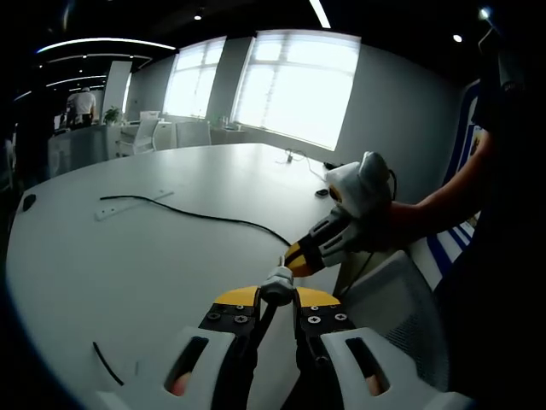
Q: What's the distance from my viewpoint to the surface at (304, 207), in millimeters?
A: 716 millimeters.
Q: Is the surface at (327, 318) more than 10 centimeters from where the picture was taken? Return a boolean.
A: False
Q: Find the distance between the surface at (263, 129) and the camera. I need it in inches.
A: 105.0 inches.
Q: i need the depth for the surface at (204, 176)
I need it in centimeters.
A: 76.1 centimeters.
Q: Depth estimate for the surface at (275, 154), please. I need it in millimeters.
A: 1652 millimeters.
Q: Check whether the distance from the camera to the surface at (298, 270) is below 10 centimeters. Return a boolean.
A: False
